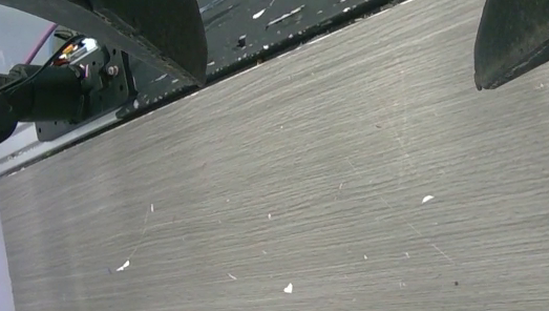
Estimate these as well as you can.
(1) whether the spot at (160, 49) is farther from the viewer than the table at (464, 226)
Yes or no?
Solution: No.
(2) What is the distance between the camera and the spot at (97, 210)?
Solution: Roughly 56.5 centimeters.
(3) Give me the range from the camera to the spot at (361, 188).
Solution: Roughly 33.9 centimeters.
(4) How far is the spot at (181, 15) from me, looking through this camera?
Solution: Roughly 12.7 centimeters.
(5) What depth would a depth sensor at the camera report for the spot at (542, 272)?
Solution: Roughly 26.4 centimeters.
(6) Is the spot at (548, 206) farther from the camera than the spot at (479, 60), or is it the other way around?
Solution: The spot at (548, 206).
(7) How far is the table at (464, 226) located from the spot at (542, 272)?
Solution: Roughly 5.4 centimeters.
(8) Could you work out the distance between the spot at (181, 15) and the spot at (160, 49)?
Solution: Roughly 1.8 centimeters.
